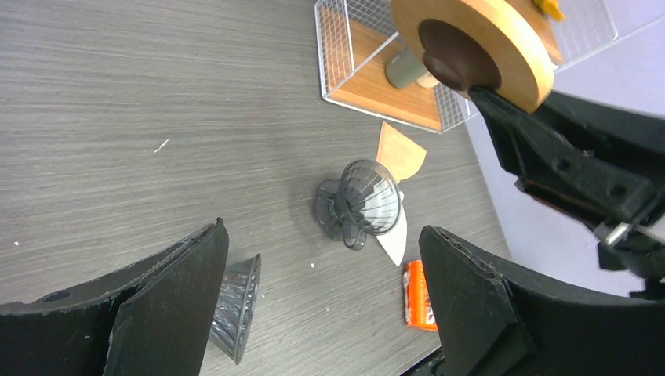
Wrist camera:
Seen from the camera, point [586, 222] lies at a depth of 22 cm.
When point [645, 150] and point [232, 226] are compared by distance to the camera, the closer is point [645, 150].
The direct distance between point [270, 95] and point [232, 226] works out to 21 cm.
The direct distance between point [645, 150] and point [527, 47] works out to 9 cm.
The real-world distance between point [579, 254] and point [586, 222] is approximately 61 cm.
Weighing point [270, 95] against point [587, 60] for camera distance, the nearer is point [270, 95].
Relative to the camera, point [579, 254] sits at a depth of 70 cm.
